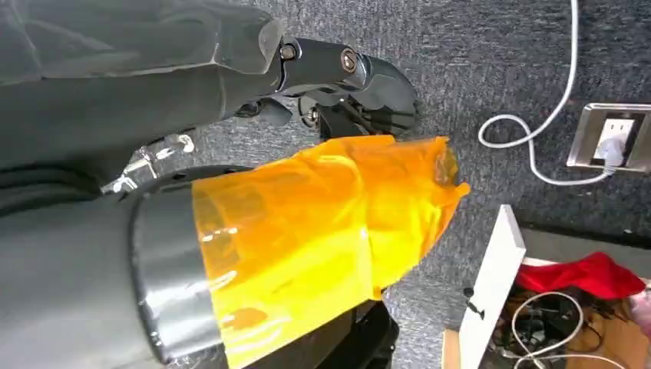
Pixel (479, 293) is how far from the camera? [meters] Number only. 0.703
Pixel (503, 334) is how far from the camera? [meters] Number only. 0.708
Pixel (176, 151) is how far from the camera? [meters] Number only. 0.795
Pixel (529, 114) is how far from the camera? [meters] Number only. 0.549
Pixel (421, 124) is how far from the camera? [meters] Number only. 0.611
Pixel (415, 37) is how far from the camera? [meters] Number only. 0.549
